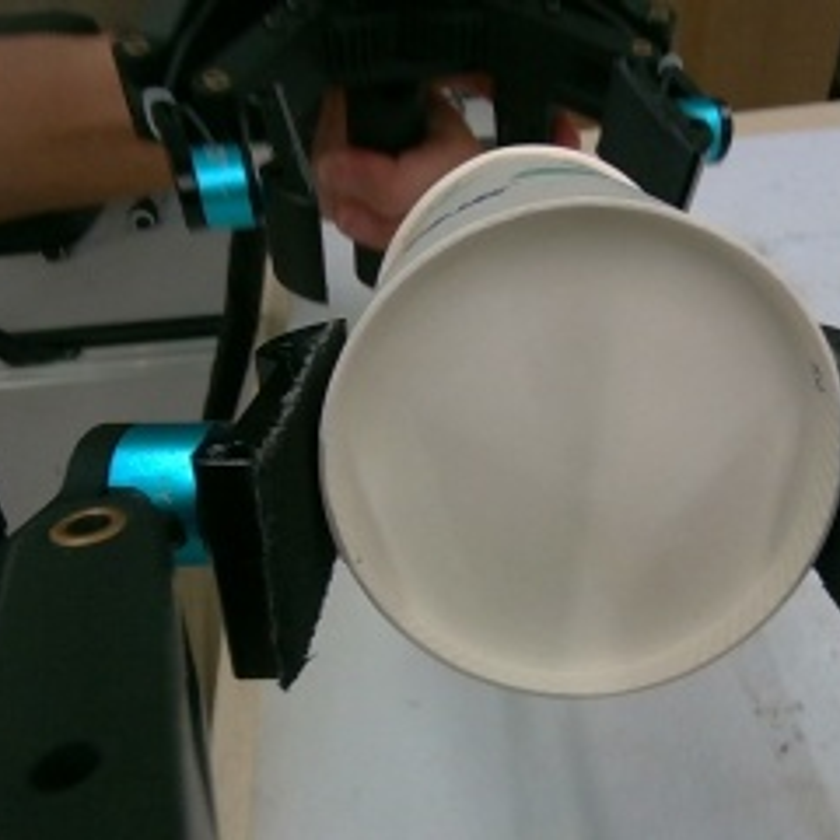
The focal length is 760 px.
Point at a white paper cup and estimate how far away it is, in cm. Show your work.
Location: (586, 421)
Endpoints: (364, 318), (801, 577)
Apparent span = √((801 − 364)² + (577 − 318)²) = 508 px
Actual span ≈ 5.5 cm
Distance from the camera = focal length × actual span / apparent span = 760 × 5.5 / 508 = 8.2 cm
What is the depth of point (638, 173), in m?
0.171
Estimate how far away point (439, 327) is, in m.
0.078
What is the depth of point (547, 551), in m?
0.084
